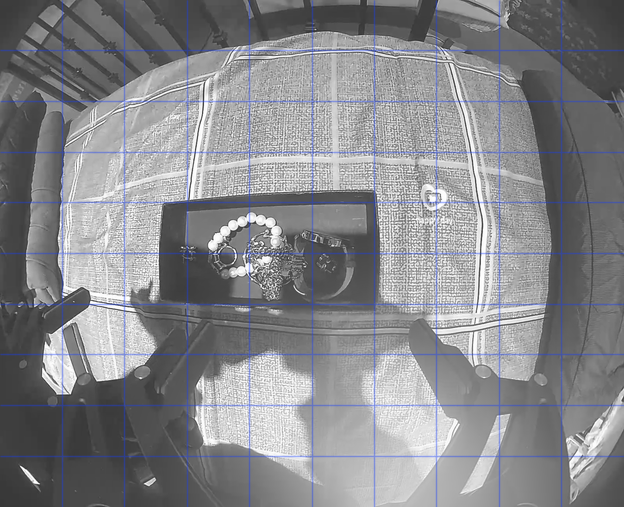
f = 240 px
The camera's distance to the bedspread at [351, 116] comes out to 22.9 cm.
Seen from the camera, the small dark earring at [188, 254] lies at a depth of 23.8 cm.
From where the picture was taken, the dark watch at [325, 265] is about 22.4 cm away.
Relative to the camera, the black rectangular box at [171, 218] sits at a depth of 21.4 cm.
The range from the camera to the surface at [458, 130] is 20.7 cm.
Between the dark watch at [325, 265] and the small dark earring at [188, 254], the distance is 14.9 cm.
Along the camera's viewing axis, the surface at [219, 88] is 23.9 cm out.
